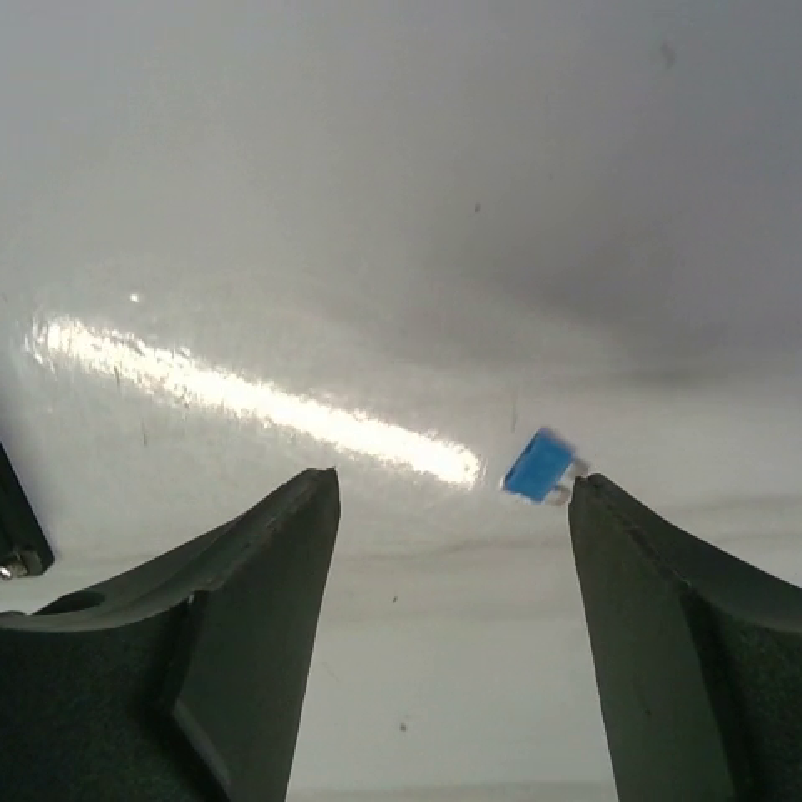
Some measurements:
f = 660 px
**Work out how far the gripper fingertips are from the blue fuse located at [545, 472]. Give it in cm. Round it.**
5 centimetres

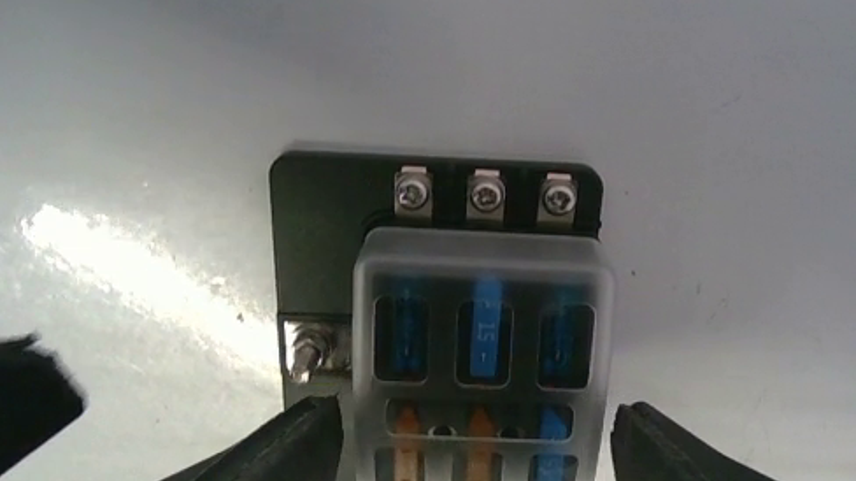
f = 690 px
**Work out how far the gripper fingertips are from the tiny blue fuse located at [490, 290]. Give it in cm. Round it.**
3 centimetres

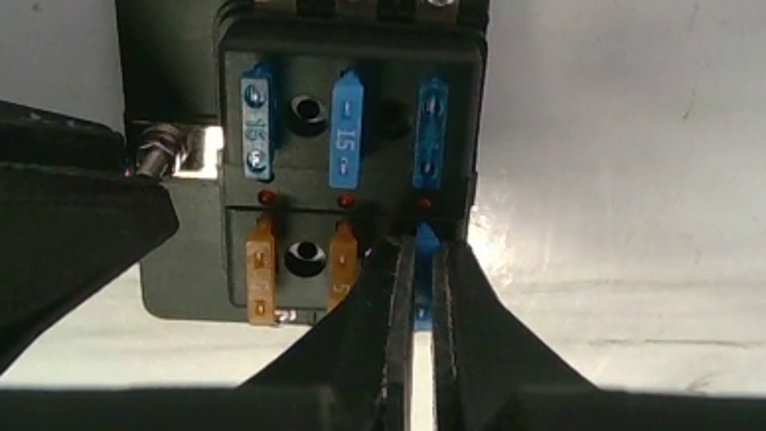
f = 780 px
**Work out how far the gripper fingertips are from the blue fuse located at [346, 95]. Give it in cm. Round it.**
3 centimetres

